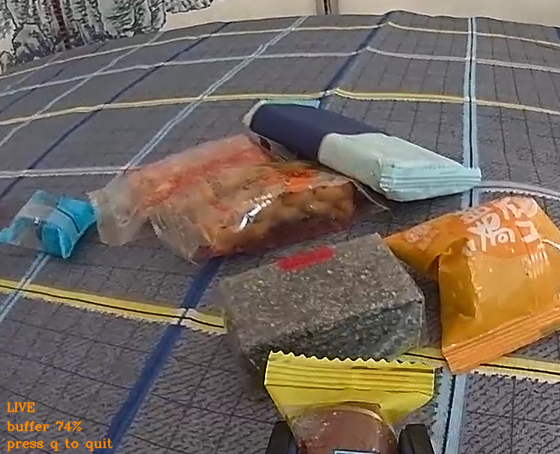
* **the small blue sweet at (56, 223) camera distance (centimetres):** 23
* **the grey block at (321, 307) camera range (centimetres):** 15
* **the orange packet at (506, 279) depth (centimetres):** 15
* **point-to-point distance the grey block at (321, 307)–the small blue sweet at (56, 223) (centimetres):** 16
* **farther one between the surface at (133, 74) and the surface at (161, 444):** surface at (133, 74)
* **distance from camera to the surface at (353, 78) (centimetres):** 38
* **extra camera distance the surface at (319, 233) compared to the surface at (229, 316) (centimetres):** 6
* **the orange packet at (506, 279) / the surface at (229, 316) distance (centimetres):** 9
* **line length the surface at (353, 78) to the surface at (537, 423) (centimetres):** 31
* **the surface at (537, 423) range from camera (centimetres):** 13
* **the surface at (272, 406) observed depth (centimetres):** 15
